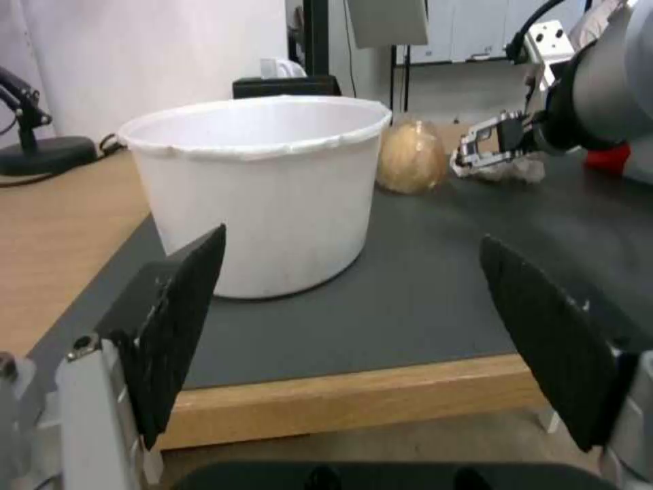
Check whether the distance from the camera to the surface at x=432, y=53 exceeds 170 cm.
yes

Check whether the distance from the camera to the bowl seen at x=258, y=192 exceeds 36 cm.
no

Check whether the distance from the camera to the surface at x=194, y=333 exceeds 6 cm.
yes

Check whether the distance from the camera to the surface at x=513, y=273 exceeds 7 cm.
yes

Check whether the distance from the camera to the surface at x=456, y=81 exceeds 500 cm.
no

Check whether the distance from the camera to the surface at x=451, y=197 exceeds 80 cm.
no

